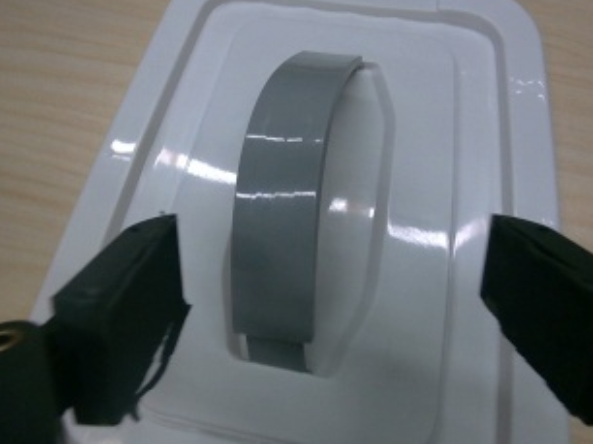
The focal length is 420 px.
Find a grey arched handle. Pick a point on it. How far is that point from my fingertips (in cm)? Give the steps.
Where the fingertips would meet: pixel (329, 235), depth ≈ 11.2 cm
Grey arched handle: pixel (274, 231), depth ≈ 11.6 cm
Forward = object depth − fingertip depth = 11.6 − 11.2 = 0.4 cm
Right of the fingertips ≈ -1.5 cm
Down from the fingertips ≈ -0.1 cm
Total distance = √(forward² + right² + down²) = √(0.4² + (-1.5)² + (-0.1)²) = 1.6 cm
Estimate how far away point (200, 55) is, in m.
0.188
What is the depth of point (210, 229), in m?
0.154
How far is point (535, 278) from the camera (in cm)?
7.6
